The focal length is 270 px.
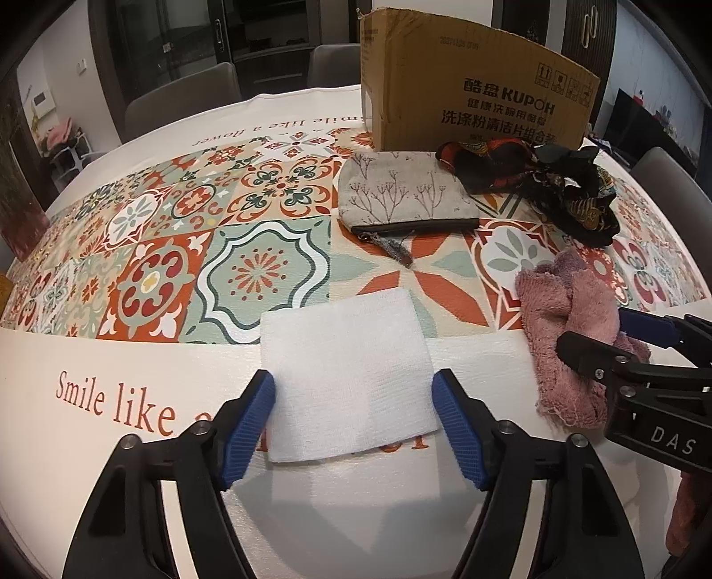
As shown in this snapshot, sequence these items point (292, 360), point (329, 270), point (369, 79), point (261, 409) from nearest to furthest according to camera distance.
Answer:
point (261, 409)
point (292, 360)
point (329, 270)
point (369, 79)

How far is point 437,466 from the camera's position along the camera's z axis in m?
0.10

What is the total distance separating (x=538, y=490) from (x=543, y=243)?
0.572 ft

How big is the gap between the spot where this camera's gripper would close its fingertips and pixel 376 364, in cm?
1.4

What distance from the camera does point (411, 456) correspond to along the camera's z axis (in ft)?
0.34

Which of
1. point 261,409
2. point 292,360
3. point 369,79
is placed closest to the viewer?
point 261,409

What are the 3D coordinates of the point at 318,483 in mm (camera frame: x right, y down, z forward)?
(-14, 76, 98)

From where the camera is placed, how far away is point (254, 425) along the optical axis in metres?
0.09

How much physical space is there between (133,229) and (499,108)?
0.36 m

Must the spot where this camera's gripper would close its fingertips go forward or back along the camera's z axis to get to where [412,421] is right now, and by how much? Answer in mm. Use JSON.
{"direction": "back", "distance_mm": 21}

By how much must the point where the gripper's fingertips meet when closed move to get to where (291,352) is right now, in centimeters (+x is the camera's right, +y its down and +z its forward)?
(-3.0, -1.0, -0.1)

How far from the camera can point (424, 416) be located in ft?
0.36

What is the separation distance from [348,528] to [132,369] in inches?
5.84

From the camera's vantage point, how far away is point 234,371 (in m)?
0.13

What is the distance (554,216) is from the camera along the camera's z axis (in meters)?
0.19

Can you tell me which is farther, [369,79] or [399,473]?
[369,79]

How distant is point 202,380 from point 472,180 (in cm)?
23.8

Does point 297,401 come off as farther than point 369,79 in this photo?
No

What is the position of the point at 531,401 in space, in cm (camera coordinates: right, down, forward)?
(9.1, 5.0, 11.2)

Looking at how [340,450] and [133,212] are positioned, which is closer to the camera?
[340,450]

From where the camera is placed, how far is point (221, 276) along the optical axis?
0.16 m

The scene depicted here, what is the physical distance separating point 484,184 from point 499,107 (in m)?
0.08

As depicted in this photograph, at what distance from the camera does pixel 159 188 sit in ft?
0.80

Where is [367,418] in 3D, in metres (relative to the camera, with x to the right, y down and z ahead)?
(0.006, 0.050, 0.112)

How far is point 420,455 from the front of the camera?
4.07 inches

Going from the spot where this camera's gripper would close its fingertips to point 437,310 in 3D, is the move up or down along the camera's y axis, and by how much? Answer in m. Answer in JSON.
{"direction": "up", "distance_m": 0.031}

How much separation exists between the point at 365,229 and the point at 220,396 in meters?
0.13
